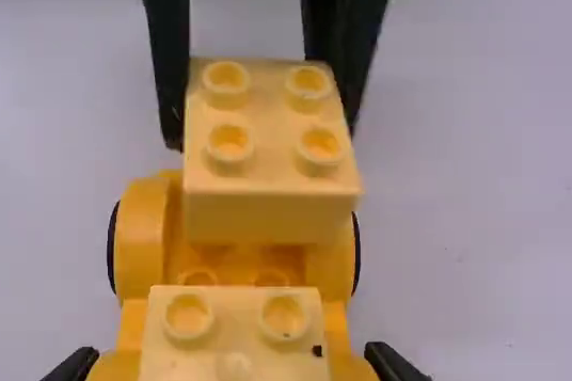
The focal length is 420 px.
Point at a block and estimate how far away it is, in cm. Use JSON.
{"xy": [272, 178], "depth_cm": 7.5}
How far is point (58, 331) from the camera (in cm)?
11.4
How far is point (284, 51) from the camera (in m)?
0.195
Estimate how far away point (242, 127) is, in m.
0.079
